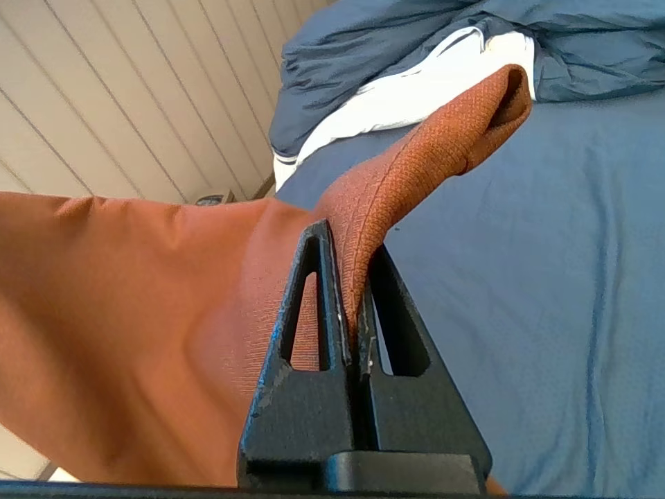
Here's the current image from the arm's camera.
Distance of the spot at pixel (491, 324) from the lens? 58.2 cm
From this vantage point, how far off is the spot at pixel (7, 145)? 96.4 cm
I need to know which of the spot at pixel (150, 129) and the spot at pixel (580, 409) is farther from the camera. the spot at pixel (150, 129)
So is the spot at pixel (10, 25) further from the camera than 200 cm, would you say? Return a boolean. false
What depth would a depth sensor at the camera report for the spot at pixel (350, 27)? 91.8 cm
Could you estimate how far the spot at pixel (357, 142) is from the camera? 94.9 cm
distance the spot at pixel (357, 142) and the spot at pixel (580, 409) 64.5 cm
